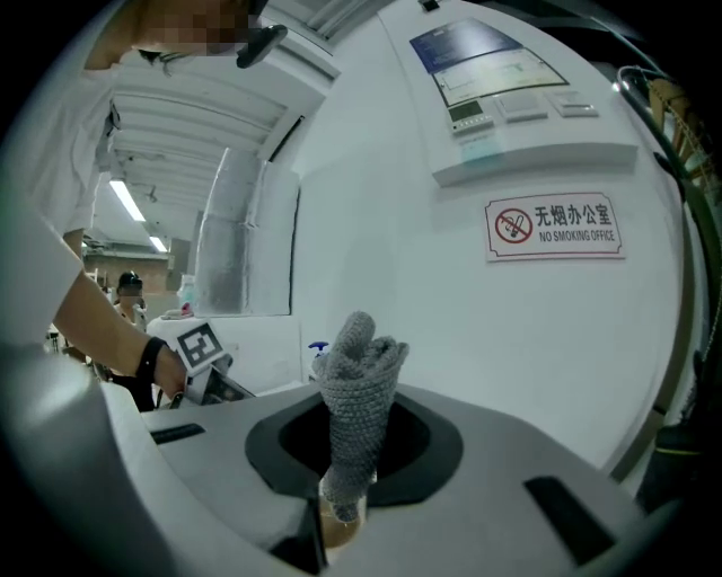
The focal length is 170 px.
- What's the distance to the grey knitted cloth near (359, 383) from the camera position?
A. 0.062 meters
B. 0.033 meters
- A
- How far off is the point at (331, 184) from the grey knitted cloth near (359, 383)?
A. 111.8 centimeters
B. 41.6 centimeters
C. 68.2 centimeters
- C
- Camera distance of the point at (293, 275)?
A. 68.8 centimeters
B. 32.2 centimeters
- A
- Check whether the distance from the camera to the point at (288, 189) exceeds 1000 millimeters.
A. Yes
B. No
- B
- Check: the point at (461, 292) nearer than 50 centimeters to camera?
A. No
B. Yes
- B
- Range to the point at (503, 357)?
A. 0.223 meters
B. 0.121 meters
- A
